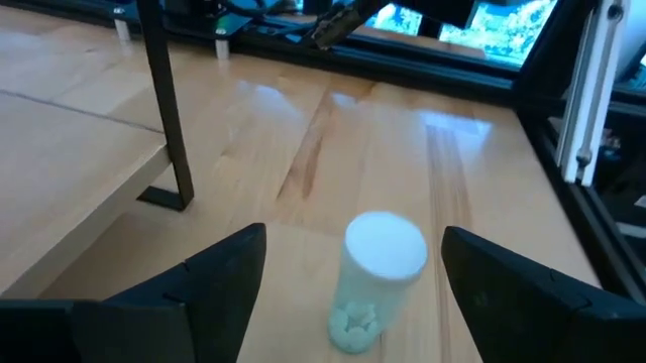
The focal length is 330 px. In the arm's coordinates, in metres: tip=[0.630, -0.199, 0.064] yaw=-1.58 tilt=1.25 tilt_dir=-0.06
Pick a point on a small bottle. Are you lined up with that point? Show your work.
Small bottle: pixel (385, 256)
Going straight down, the gripper lands at: (356, 241)
Gap right in the picture ~ 0.007 m
Gap up in the picture ~ -0.010 m
Picture right, in the arm's axes = (cos(yaw), sin(yaw)) = (cos(-1.58), sin(-1.58)) = (-0.009, -1.000)
Picture up, in the arm's axes = (-sin(yaw), cos(yaw)) = (1.000, -0.009)
Move = gap right * picture right + gap up * picture up = 0.007 * (-0.009, -1.000) + (-0.010) * (1.000, -0.009) = (-0.010, -0.007) m
Target = tip + move = (0.630, -0.199) + (-0.010, -0.007) = (0.620, -0.206) m
Distance to move = sqrt((-0.010)**2 + (-0.007)**2) = 0.012 m
Lined up (within 0.02 m)? 0.012 < 0.02, so yes
